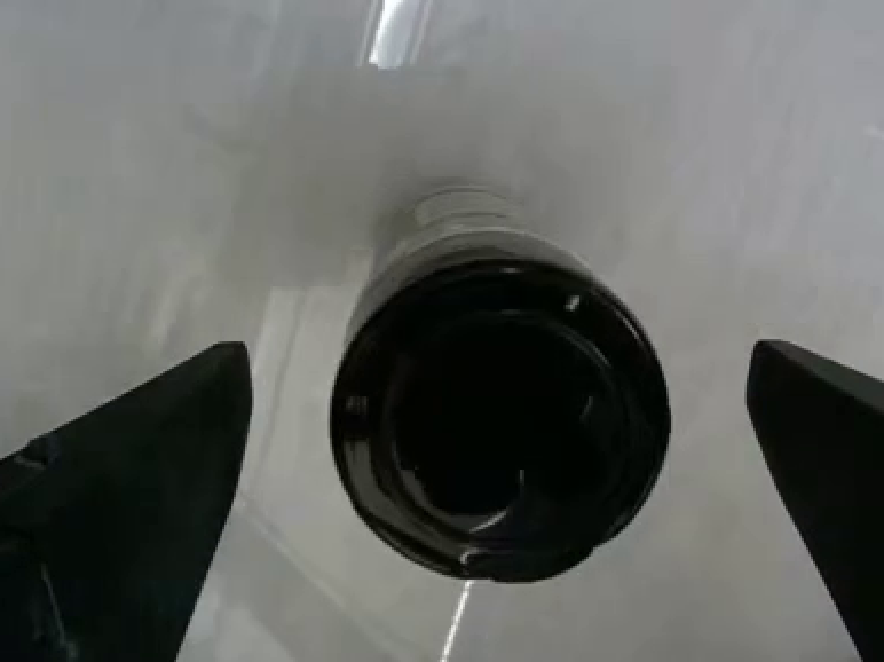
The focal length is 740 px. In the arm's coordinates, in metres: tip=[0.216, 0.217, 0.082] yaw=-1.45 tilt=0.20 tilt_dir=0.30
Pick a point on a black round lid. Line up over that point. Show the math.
Black round lid: at (500, 427)
Going straight down, the gripper lands at: (521, 383)
Error right in the image ≈ -0.004 m
Error up in the image ≈ 0.000 m
Image right, in the arm's axes = (cos(yaw), sin(yaw)) = (cos(-1.45), sin(-1.45)) = (0.121, -0.993)
Image up, in the arm's axes = (-sin(yaw), cos(yaw)) = (0.993, 0.121)
Move = error right * image right + error up * image up = -0.004 * (0.121, -0.993) + 0.000 * (0.993, 0.121) = (0.000, 0.004) m
New position = tip + move = (0.216, 0.217) + (0.000, 0.004) = (0.216, 0.221) m
Length of the move = sqrt(0.000^2 + 0.004^2) = 0.004 m
Lined up before the move (within 0.02 m)? 0.004 < 0.02, so yes
